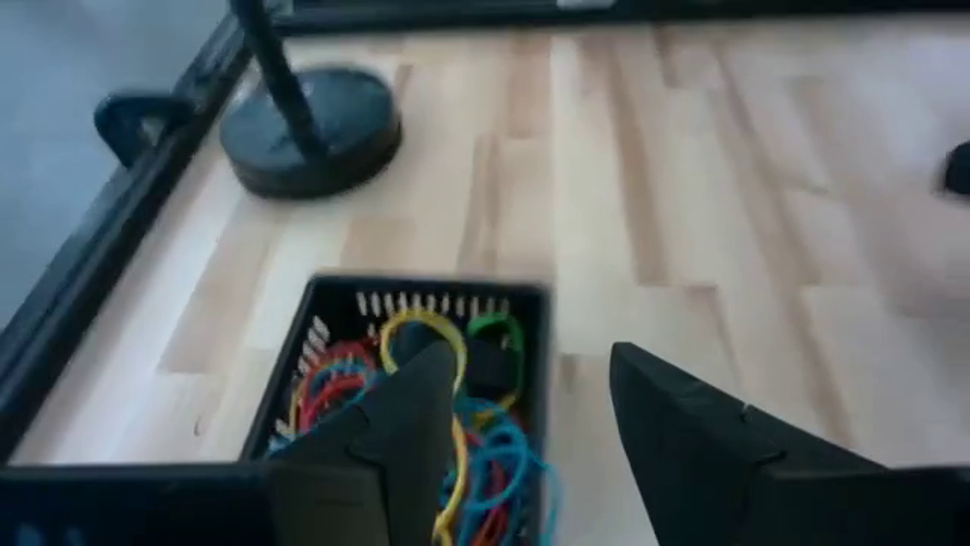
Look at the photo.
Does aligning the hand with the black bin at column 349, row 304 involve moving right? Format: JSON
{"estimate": false}
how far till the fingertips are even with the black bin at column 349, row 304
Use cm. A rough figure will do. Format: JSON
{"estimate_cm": 12}
